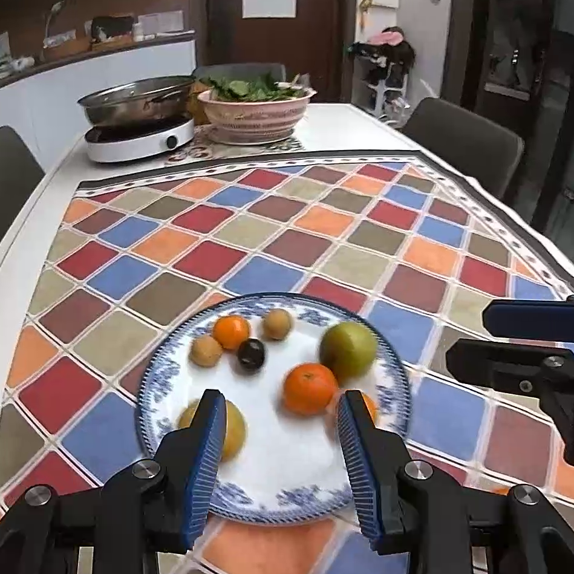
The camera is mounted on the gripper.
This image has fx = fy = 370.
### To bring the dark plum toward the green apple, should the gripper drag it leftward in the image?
no

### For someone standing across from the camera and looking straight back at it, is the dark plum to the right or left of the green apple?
right

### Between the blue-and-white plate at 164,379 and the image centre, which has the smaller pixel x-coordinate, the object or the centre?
the object

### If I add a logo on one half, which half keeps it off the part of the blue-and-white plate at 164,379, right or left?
right

